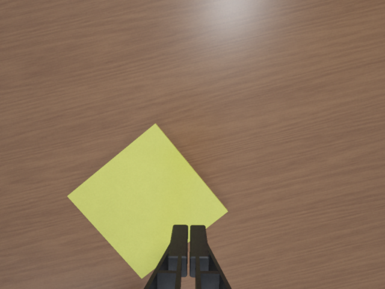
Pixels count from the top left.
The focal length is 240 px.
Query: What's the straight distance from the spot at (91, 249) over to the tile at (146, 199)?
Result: The spot at (91, 249) and the tile at (146, 199) are 0.066 m apart.
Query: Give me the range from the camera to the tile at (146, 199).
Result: In camera coordinates, the tile at (146, 199) has a depth of 0.195 m.
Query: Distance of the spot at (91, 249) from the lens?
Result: From where the picture was taken, the spot at (91, 249) is about 0.203 m away.
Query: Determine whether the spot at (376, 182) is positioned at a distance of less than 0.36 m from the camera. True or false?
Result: true
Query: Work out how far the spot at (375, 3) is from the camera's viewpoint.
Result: In this image, the depth of the spot at (375, 3) is roughly 0.185 m.
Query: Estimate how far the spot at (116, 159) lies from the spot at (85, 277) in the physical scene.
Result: Measured point to point, the spot at (85, 277) and the spot at (116, 159) are 0.110 m apart.
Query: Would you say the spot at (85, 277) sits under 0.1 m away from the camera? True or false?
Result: false
